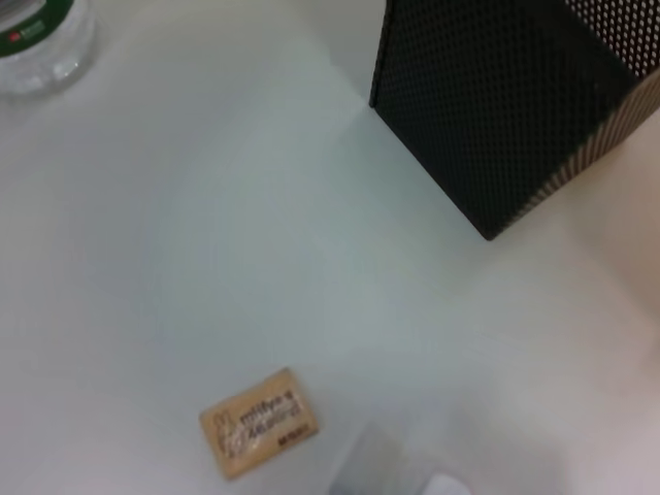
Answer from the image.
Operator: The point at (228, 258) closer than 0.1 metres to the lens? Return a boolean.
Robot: False
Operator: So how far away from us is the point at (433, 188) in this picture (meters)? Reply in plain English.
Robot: About 0.230 metres.
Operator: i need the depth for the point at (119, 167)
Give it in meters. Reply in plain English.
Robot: Somewhere near 0.225 metres.
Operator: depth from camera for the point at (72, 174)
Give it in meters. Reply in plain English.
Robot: Its depth is about 0.223 metres.
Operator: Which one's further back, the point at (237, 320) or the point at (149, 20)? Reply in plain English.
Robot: The point at (149, 20) is the farther one.
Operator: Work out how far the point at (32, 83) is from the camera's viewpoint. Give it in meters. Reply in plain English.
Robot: Around 0.220 metres.
